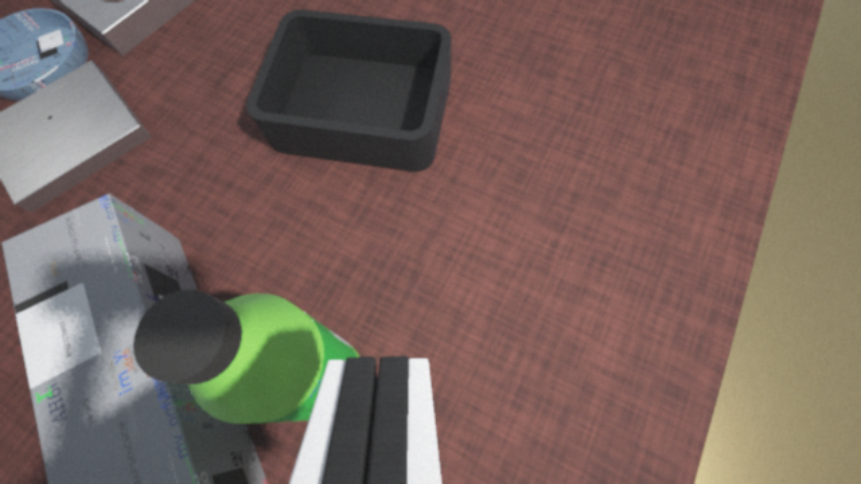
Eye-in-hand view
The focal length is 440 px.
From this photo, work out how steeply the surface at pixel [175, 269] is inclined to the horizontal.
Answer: 90°
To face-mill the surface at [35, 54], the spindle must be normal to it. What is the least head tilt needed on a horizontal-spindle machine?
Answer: 90°
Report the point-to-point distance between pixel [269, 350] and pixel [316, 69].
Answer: 317 mm
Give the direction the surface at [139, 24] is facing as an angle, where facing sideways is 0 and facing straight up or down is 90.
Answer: 0°
